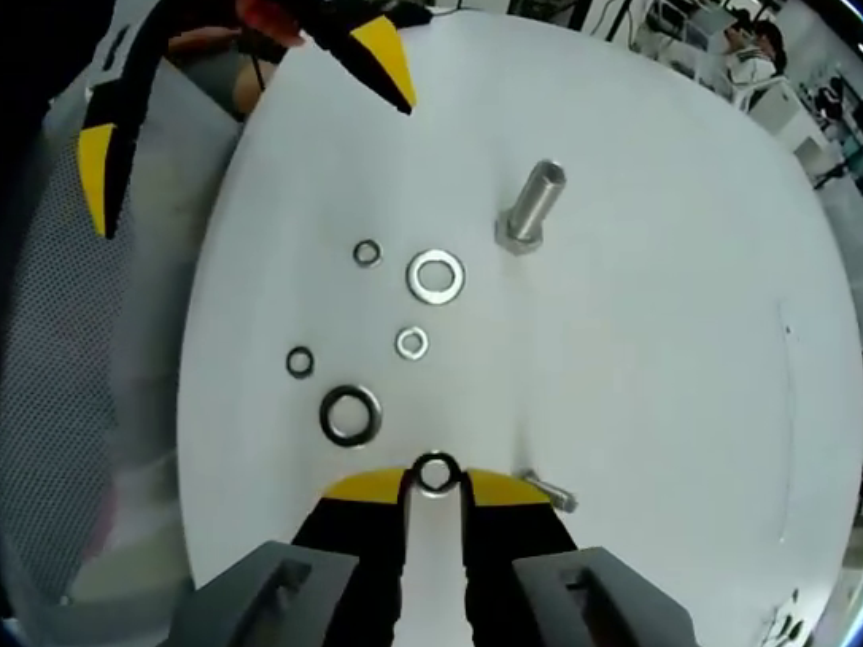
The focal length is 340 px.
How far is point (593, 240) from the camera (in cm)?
22.0
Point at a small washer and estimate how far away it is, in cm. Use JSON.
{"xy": [433, 256], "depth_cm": 20.9}
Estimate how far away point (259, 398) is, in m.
0.18
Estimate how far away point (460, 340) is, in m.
0.20
